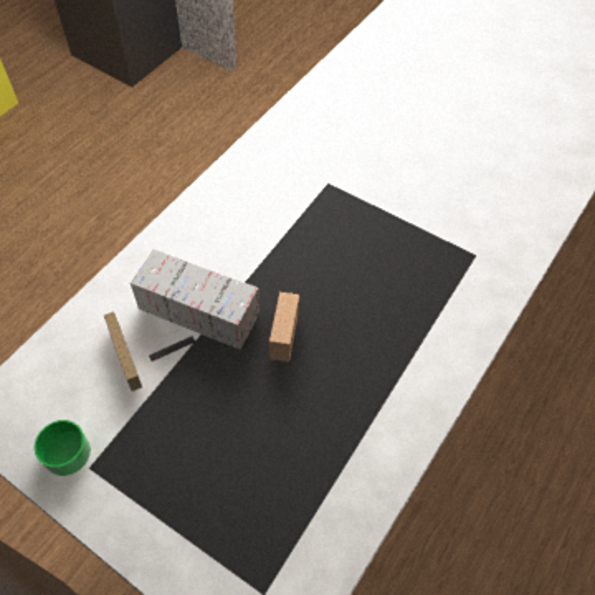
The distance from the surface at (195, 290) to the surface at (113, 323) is 14.2cm.
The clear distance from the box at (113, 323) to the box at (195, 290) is 4.0cm.
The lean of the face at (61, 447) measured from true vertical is 90 degrees.
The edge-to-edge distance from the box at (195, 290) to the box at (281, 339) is 3.2cm.
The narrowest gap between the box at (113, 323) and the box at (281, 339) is 20.3cm.
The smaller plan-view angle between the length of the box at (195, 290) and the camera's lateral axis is 23 degrees.
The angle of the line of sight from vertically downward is 33 degrees.
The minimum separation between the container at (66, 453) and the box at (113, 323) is 9.3cm.
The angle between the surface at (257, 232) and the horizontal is 0 degrees.
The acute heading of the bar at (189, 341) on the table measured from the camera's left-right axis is 29 degrees.
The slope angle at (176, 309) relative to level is 89 degrees.
